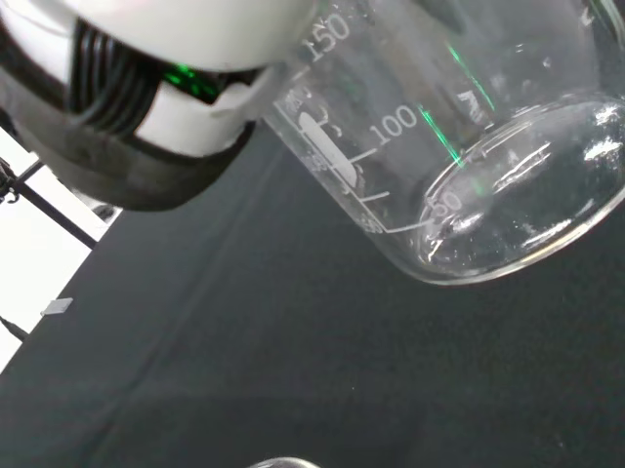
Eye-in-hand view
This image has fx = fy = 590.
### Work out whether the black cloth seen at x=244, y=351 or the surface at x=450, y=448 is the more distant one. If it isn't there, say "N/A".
the black cloth seen at x=244, y=351

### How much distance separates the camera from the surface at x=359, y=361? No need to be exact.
34 cm

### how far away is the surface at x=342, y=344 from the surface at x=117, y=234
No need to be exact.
43 cm

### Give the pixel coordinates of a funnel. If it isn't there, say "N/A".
N/A

